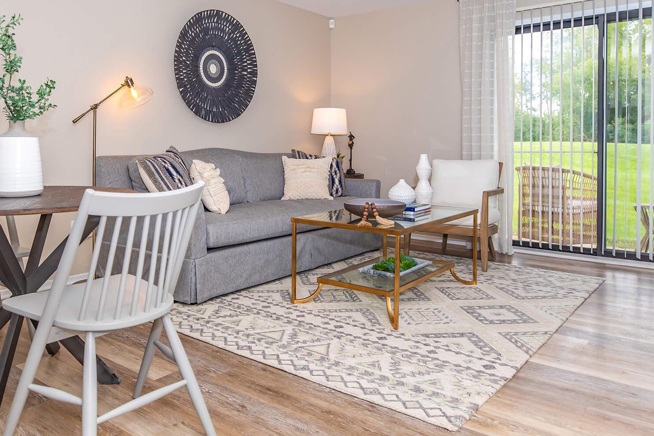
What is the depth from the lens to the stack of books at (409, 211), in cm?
356.6
